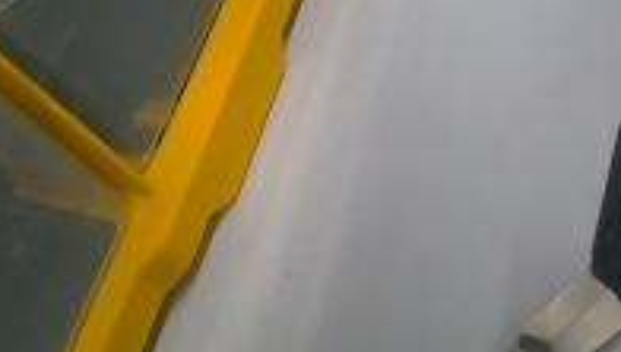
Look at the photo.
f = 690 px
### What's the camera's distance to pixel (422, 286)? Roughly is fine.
I'd say 175 millimeters.

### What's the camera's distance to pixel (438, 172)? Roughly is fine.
I'd say 188 millimeters.

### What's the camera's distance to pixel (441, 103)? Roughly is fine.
I'd say 198 millimeters.

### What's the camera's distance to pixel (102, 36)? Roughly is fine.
I'd say 171 millimeters.

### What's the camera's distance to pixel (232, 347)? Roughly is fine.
I'd say 186 millimeters.

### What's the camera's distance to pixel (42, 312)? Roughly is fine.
I'd say 162 millimeters.

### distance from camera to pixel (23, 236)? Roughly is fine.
Estimated at 155 millimeters.

